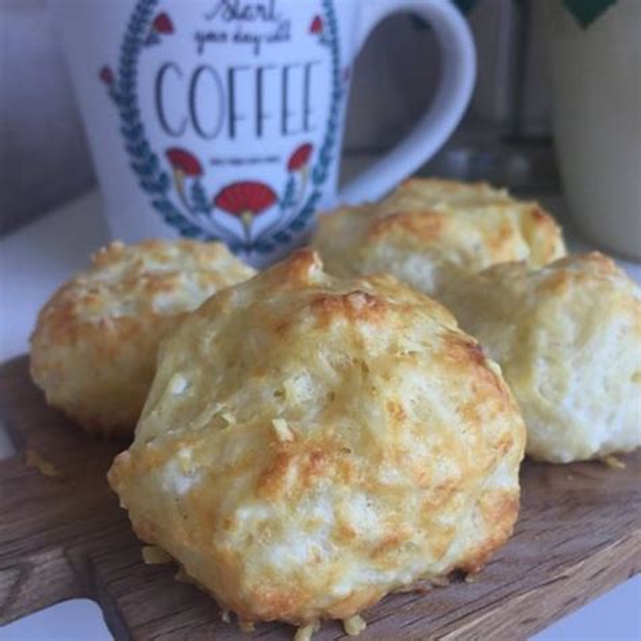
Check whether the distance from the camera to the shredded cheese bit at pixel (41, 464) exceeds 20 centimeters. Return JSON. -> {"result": true}
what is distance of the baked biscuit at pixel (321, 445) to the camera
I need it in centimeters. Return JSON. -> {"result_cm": 25.3}
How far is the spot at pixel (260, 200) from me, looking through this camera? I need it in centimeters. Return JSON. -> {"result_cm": 36.4}
